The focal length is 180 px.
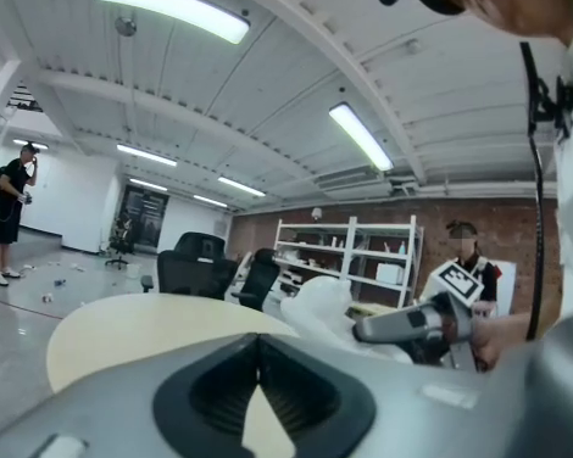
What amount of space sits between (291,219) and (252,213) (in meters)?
1.482

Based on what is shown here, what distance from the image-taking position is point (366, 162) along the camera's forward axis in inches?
117.26

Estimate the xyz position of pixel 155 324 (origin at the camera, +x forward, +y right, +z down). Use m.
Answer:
(0.508, -0.469, 0.349)

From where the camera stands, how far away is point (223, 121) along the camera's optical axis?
242.2cm

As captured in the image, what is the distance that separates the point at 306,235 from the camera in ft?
14.609

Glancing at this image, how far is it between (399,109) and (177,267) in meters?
2.528

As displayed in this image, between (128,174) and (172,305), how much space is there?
534.4cm

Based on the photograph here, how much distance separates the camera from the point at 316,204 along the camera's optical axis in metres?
4.557

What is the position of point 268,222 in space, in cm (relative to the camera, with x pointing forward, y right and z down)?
(536.4, -51.2, -20.2)

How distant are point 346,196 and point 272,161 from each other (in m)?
1.758

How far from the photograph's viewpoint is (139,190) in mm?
4076

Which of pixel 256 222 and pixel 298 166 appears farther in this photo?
pixel 256 222

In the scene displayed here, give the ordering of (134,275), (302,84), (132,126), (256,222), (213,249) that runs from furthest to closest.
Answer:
(256,222) > (134,275) > (132,126) > (302,84) > (213,249)

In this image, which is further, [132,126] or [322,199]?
[322,199]

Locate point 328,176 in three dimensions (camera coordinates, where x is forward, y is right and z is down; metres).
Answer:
(3.536, 0.822, -1.025)

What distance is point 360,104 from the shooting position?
1.822 metres

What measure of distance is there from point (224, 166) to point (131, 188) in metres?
2.867

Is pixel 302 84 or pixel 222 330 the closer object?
pixel 222 330

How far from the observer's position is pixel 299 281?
383.3 centimetres

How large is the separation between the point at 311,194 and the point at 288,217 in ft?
2.931

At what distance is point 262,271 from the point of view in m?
1.752

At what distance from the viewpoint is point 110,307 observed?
1.541 ft

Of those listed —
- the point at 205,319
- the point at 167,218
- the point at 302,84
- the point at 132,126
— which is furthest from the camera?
the point at 167,218
